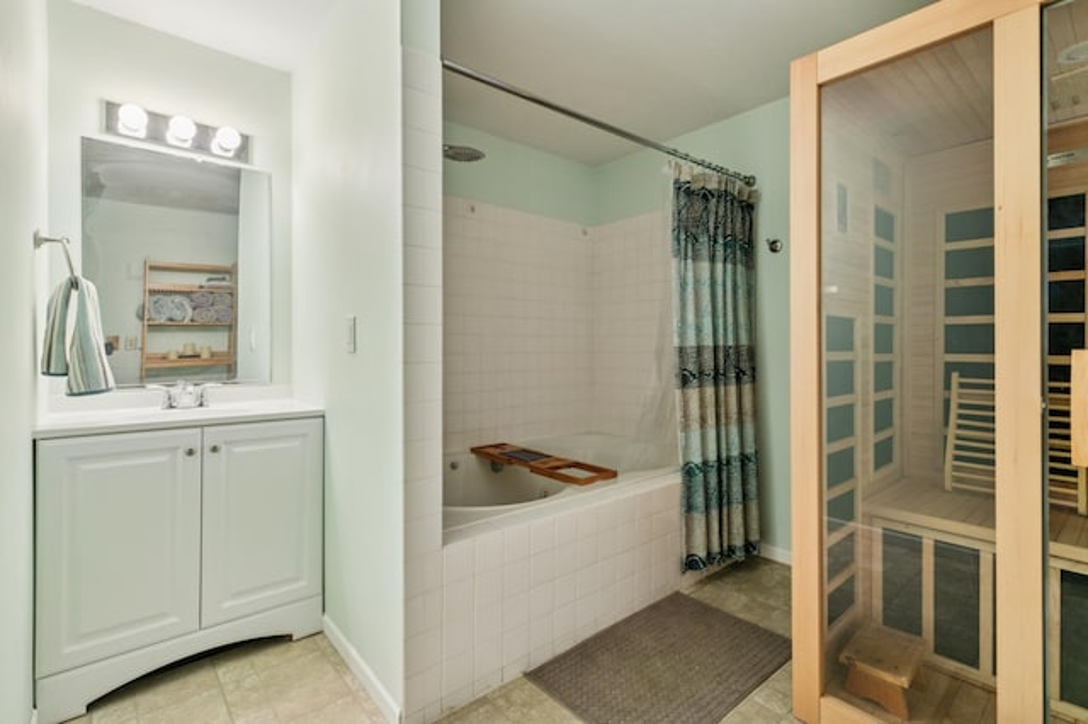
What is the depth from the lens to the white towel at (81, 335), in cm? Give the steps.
Opposite edges: (70, 275), (93, 395)
Real size parallel to the image plane: about 39.7 cm
Apparent size = sqrt((93 - 70)^2 + (395 - 275)^2) = 122 px
Focal length: about 510 px
Depth = focal length * real size / apparent size = 510 * 39.7 / 122 = 166.0 cm
